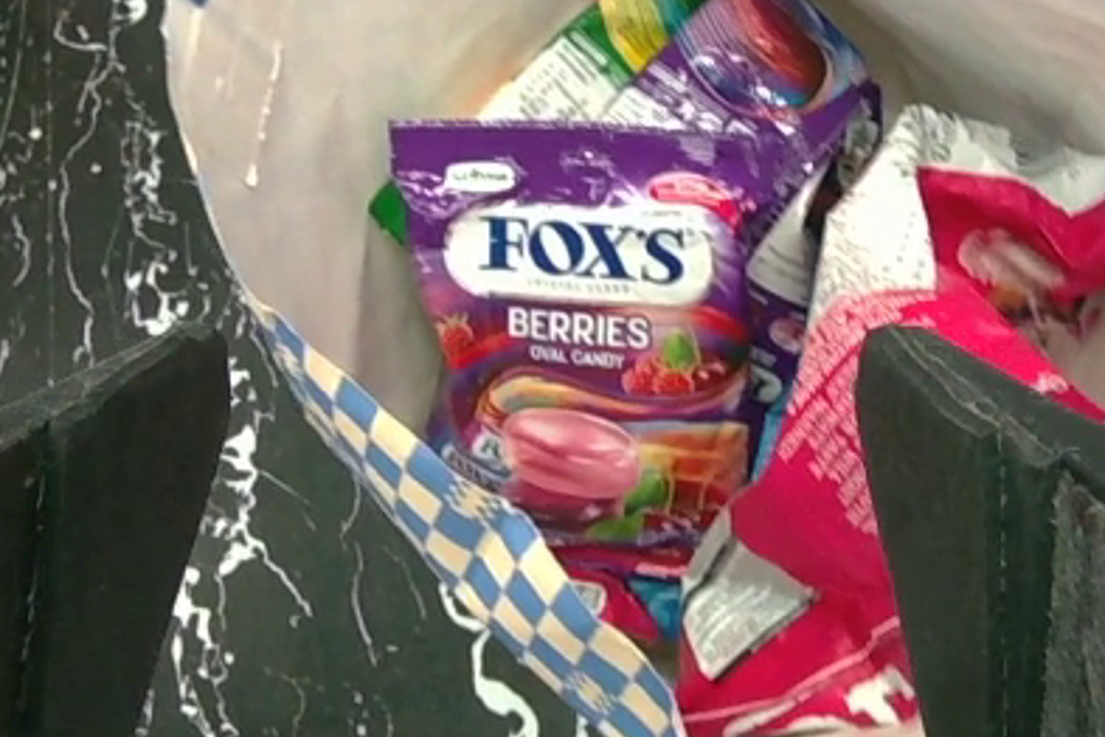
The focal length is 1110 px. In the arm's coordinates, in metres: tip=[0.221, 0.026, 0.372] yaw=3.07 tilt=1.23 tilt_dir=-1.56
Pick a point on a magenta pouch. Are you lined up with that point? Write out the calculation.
Magenta pouch: pixel (828, 521)
Spot straight below the gripper: (756, 531)
Offset right in the image: about 0.034 m
Offset up in the image: about -0.014 m
Image right, in the arm's axes = (cos(yaw), sin(yaw)) = (cos(3.07), sin(3.07)) = (-0.997, 0.072)
Image up, in the arm's axes = (-sin(yaw), cos(yaw)) = (-0.072, -0.997)
Move = offset right * image right + offset up * image up = 0.034 * (-0.997, 0.072) + (-0.014) * (-0.072, -0.997) = (-0.033, 0.016) m
Goal = tip + move = (0.221, 0.026) + (-0.033, 0.016) = (0.188, 0.042) m
Length of the move = sqrt((-0.033)^2 + 0.016^2) = 0.037 m
Lined up (within 0.02 m)? 0.037 >= 0.02, so no
